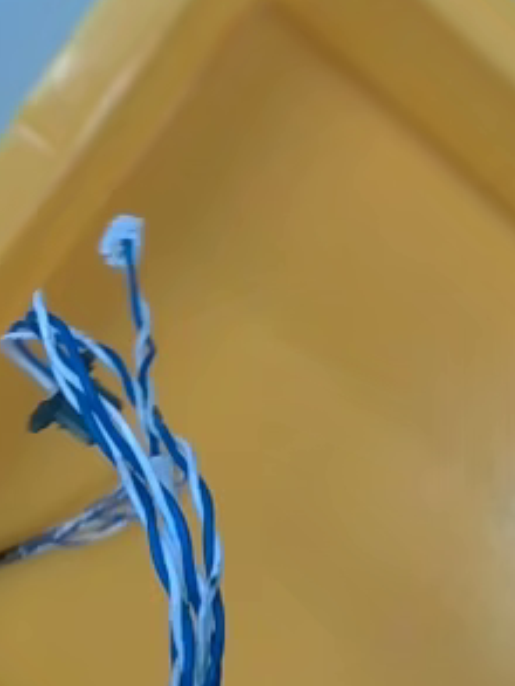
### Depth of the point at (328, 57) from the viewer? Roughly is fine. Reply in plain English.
About 0.29 metres.

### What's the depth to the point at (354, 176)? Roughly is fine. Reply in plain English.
The point at (354, 176) sits about 0.29 metres away.

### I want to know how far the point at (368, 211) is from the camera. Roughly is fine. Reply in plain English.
I'd say 0.29 metres.

